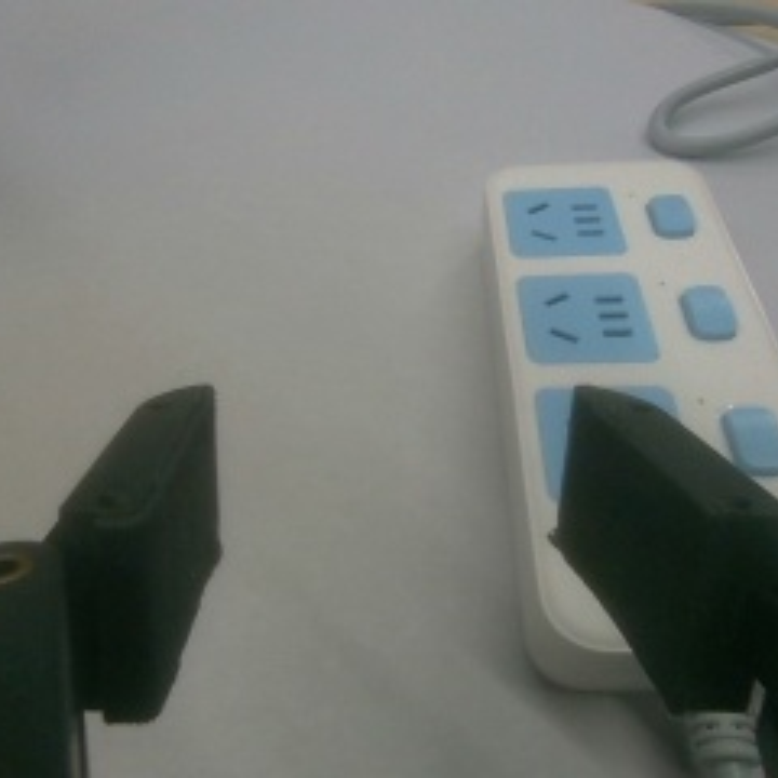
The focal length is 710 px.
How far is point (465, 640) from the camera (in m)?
0.174
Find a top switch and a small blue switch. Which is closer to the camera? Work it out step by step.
Top switch: pixel (666, 209), depth ~ 21.8 cm
Small blue switch: pixel (753, 429), depth ~ 16.6 cm
Comparison: 16.6 < 21.8
Closer: small blue switch
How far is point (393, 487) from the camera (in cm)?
20.2
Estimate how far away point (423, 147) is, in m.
0.302
